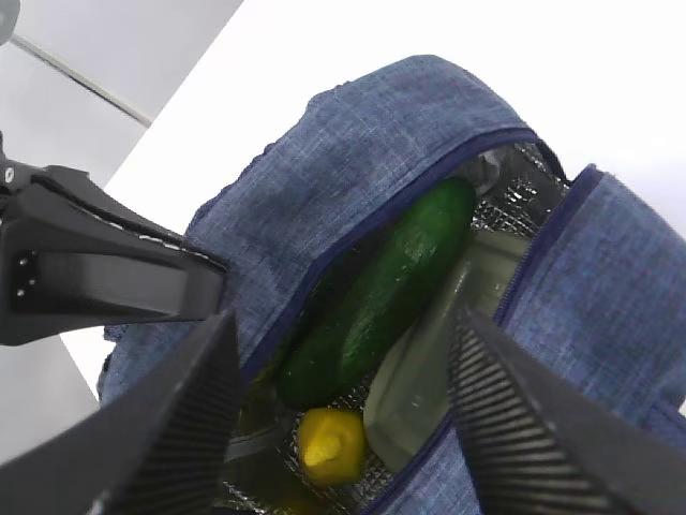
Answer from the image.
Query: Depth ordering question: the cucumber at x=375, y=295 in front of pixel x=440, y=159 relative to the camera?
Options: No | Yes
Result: No
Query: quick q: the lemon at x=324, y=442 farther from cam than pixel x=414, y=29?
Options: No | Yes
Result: No
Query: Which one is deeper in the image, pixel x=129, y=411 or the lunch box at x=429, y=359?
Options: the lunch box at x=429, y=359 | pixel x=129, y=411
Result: the lunch box at x=429, y=359
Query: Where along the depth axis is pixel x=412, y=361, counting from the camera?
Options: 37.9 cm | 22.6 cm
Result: 22.6 cm
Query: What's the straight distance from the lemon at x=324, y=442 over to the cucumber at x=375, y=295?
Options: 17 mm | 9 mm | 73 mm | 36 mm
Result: 73 mm
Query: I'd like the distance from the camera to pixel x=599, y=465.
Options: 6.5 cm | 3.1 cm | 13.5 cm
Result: 6.5 cm
